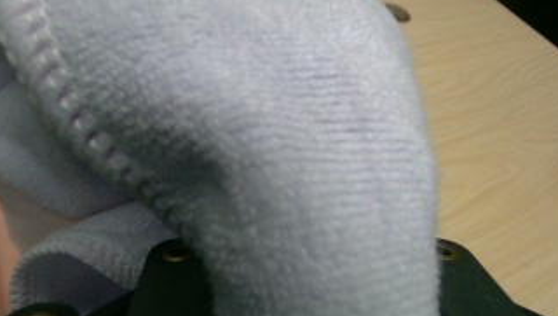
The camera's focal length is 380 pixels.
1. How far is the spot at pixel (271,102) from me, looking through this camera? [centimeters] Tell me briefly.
Roughly 6.5 cm from the viewpoint.
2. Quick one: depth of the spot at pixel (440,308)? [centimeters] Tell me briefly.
About 6.6 cm.
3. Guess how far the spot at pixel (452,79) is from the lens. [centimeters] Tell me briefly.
51.3 cm or so.
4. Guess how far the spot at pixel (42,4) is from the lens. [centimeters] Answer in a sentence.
The depth is 6.7 cm.
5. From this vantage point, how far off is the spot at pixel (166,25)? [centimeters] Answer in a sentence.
It's 6.6 cm away.
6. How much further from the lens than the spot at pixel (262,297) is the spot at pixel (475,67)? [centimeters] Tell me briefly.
by 48.3 cm
